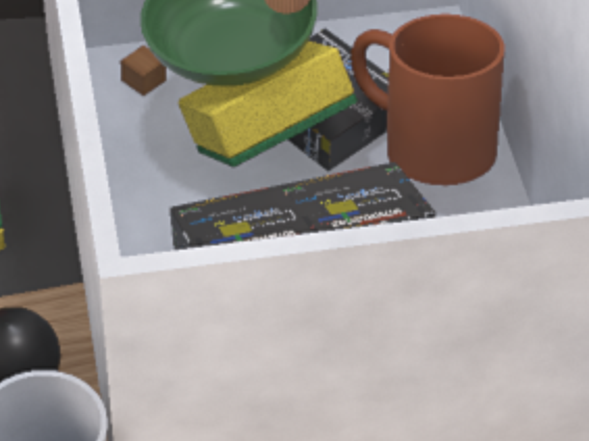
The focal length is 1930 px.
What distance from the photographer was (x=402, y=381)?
1.02 metres

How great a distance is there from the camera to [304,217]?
1050 millimetres

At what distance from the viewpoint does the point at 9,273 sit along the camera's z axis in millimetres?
1200

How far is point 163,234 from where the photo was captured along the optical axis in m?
1.22

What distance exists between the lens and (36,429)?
3.429ft

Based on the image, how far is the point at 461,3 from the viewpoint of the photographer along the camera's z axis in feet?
4.46

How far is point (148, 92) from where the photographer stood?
1.30 m

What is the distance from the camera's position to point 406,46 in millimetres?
1220

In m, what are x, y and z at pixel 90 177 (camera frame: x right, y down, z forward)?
(-0.101, -0.021, 0.955)

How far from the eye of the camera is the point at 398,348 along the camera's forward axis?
1.00 metres
